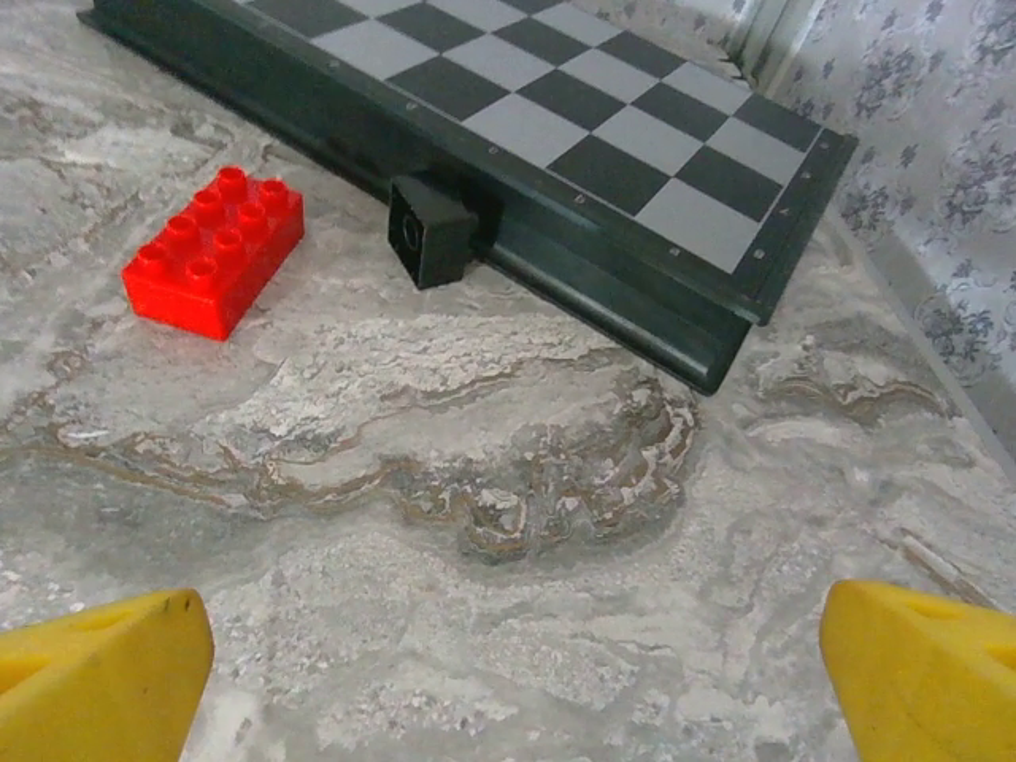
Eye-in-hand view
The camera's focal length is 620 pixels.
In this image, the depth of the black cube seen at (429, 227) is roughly 22 centimeters.
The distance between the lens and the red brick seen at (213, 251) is 20 centimeters.
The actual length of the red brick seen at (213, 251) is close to 6 centimeters.
